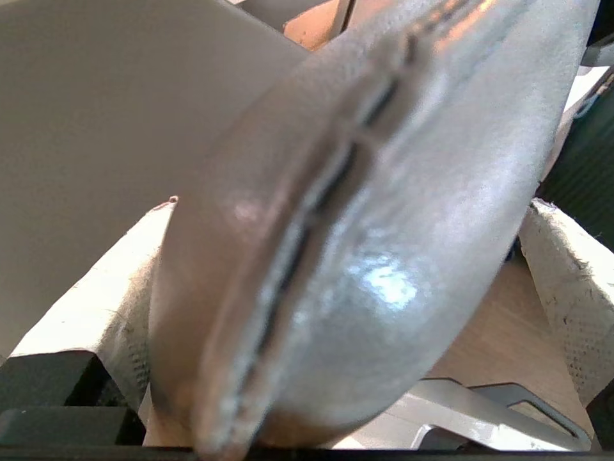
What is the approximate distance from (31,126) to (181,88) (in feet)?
0.426

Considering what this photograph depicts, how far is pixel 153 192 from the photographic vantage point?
1.006 ft

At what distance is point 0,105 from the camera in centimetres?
31.7

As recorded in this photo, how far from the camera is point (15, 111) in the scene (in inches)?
12.54

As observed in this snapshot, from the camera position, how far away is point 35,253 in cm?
25.6

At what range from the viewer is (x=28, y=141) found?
0.306 metres

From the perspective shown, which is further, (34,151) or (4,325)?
(34,151)

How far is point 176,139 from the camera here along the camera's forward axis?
0.347 metres

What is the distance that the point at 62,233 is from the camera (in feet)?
0.882

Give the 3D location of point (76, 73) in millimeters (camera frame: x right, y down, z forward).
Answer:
(-198, -135, 361)

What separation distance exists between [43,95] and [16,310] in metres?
0.192

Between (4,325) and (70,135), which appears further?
(70,135)

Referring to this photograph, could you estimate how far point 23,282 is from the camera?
0.243m

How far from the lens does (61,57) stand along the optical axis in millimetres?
366

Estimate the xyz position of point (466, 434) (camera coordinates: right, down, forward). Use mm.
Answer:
(216, 275, 546)

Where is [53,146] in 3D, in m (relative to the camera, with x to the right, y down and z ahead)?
(-0.187, -0.062, 0.309)

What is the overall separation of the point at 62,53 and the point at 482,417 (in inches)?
25.52

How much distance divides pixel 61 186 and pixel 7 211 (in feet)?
0.118

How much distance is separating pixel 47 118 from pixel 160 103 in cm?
8.9

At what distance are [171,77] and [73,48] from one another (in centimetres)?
8.7
